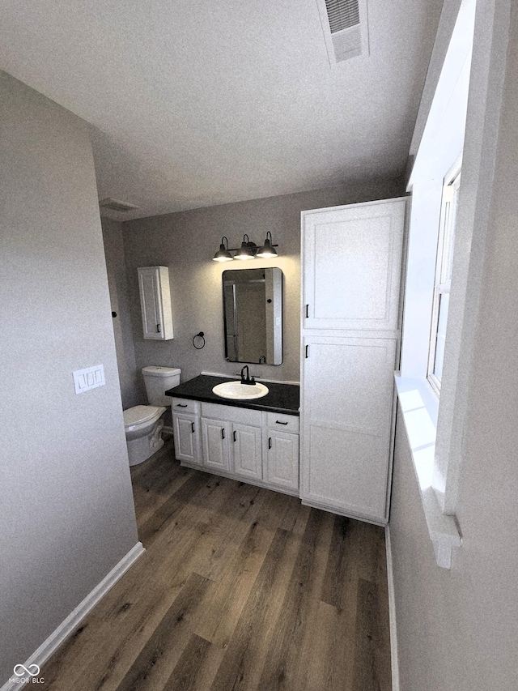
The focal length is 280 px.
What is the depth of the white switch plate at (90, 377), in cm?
144.7
